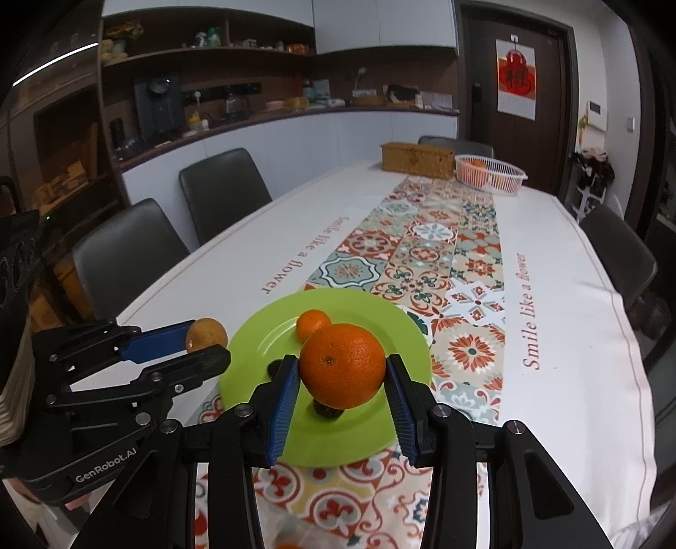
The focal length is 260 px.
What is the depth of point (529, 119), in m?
1.301
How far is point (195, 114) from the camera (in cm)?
103.0
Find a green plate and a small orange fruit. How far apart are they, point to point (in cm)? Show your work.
Green plate: pixel (317, 441), depth ~ 19.3 cm
Small orange fruit: pixel (341, 362), depth ~ 10.2 cm
Gap in the image plane ~ 10.0 cm
Depth gap = 19.3 - 10.2 = 9.1 cm
Total distance = sqrt(gap in the image plane**2 + depth gap**2) = sqrt(10.0**2 + 9.1**2) = 13.5 cm
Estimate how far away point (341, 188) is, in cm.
72.3
